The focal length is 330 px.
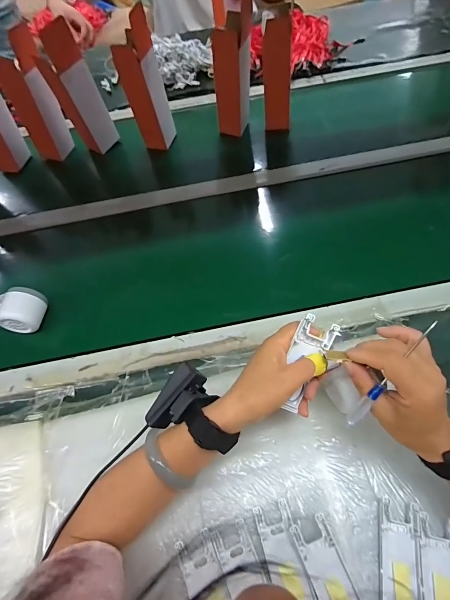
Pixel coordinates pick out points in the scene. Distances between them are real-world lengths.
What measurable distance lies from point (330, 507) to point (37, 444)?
0.368 m

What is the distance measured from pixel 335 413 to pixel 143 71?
0.681 m

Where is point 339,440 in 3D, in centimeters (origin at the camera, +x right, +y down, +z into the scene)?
(14.2, 17.4, 38.4)

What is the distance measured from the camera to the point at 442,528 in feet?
1.063

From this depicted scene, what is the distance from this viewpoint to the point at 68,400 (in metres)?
0.463

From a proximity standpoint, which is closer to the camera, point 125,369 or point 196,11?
point 125,369

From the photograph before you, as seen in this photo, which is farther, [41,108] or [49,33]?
[41,108]

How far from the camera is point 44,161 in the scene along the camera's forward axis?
2.703 feet

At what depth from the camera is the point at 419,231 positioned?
635mm

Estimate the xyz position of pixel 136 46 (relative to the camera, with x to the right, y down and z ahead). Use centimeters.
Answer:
(-15.8, -45.8, 62.5)

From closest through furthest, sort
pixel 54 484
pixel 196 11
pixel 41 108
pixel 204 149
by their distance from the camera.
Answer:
pixel 54 484 < pixel 41 108 < pixel 204 149 < pixel 196 11

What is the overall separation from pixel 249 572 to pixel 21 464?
0.301 meters

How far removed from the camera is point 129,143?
2.662ft

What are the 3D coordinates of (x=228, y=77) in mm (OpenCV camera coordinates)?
(9, -437, 665)

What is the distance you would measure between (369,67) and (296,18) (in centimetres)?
30.9

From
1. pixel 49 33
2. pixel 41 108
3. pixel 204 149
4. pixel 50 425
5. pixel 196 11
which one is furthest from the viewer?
pixel 196 11

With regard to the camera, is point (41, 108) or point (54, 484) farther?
point (41, 108)

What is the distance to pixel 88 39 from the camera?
1016mm

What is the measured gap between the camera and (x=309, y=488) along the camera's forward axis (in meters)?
0.360

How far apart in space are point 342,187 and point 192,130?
1.261 ft

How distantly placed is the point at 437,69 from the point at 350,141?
2.093ft

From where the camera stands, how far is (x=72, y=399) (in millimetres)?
463

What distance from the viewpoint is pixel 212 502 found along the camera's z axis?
0.369 m
